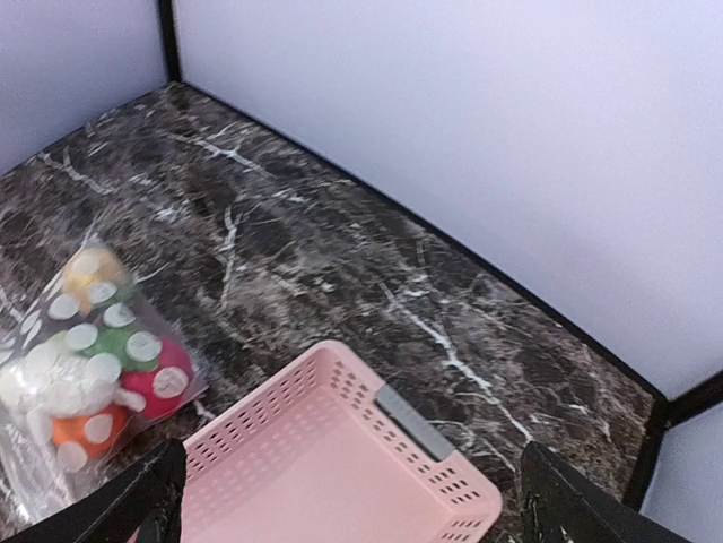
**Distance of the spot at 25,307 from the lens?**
38.7 cm

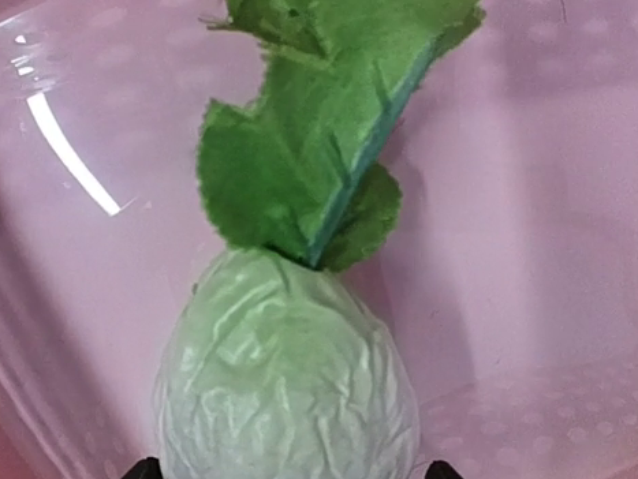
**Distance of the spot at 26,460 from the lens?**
10.7 cm

